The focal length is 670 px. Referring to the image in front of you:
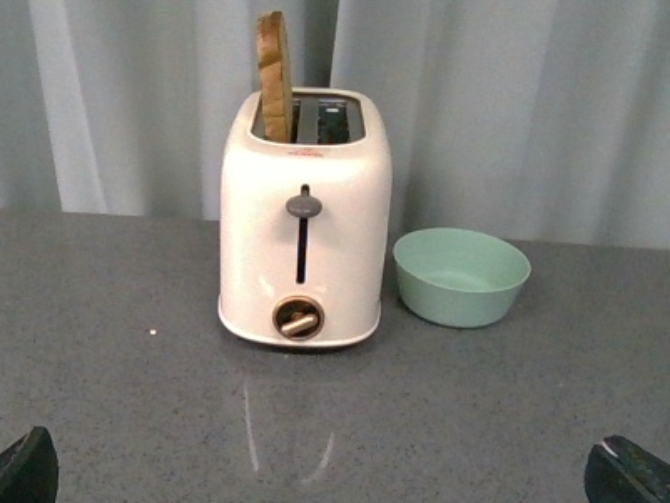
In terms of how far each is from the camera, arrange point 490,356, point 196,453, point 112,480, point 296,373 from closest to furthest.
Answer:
1. point 112,480
2. point 196,453
3. point 296,373
4. point 490,356

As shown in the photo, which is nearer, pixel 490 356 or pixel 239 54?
pixel 490 356

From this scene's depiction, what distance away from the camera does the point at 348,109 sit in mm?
614

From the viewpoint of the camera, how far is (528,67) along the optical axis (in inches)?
26.44

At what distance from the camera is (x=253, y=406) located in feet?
1.563

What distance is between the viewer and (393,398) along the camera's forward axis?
1.635 ft

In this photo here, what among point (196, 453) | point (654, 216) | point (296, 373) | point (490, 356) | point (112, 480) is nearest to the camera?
point (112, 480)

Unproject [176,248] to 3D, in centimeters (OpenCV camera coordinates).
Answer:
(-17.1, -0.4, 70.7)

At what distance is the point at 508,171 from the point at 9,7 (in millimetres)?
544

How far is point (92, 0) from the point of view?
2.132 feet

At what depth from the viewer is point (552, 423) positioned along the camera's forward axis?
488mm

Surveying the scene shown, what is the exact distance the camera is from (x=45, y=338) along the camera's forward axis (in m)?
0.537

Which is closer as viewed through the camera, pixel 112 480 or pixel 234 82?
pixel 112 480

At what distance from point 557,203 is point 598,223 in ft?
0.181

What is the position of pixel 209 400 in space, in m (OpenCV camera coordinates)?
(-0.093, 0.110, 0.480)

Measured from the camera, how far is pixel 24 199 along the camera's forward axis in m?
0.786

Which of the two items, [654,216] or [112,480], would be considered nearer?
[112,480]

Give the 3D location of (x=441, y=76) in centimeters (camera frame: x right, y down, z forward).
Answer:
(10.5, -17.4, 70.2)

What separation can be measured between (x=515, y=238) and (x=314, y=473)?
44.9 cm

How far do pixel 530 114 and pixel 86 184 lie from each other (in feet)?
1.583

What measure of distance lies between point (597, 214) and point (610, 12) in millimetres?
213

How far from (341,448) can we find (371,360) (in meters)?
0.111

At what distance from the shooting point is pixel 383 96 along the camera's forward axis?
0.706m
